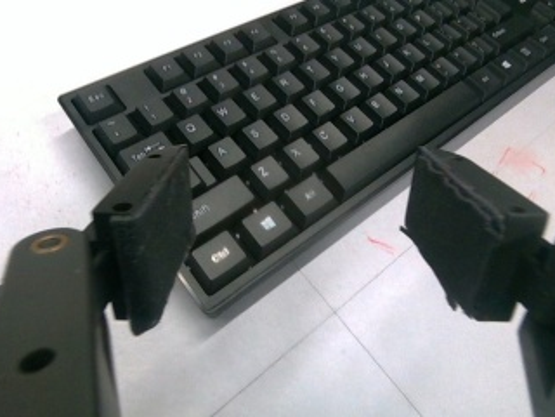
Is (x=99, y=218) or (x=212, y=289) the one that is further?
(x=212, y=289)

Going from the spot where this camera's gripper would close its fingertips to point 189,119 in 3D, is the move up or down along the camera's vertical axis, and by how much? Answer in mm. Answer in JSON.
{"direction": "up", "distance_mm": 37}

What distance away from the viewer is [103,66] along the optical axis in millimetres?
211

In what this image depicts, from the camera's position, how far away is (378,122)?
0.635 ft

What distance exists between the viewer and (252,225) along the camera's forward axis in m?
0.155

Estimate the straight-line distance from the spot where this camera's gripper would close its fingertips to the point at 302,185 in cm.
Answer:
6.0

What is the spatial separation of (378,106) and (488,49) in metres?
0.098

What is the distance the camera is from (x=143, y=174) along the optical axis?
0.092 m

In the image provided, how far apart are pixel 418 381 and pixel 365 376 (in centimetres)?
2.2

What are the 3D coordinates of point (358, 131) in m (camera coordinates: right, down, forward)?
(0.040, -0.038, 0.186)

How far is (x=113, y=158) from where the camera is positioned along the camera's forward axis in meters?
0.166

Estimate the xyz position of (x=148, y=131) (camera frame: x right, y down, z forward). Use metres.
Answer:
(-0.059, -0.036, 0.173)

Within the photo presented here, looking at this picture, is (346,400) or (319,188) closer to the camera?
(346,400)

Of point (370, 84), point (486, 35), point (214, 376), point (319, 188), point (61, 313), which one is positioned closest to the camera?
point (61, 313)

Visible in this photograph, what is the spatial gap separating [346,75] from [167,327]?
0.523ft

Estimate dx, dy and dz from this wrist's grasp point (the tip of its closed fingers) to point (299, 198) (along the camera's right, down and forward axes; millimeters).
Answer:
(5, 0, 56)

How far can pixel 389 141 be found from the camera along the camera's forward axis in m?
0.188

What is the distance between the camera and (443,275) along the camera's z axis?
0.095 meters

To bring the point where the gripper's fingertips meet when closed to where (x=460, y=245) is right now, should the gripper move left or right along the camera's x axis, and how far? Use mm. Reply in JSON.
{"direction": "right", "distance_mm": 38}

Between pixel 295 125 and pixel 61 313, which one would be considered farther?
pixel 295 125

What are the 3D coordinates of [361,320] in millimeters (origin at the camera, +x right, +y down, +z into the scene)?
(35, 47, 159)

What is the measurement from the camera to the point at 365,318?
159 mm

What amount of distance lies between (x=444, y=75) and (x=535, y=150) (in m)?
0.071

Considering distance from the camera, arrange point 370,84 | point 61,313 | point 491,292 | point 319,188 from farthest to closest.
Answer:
point 370,84
point 319,188
point 491,292
point 61,313

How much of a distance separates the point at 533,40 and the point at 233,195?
0.231 m

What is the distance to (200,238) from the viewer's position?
15.0cm

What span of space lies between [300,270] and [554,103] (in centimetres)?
21.3
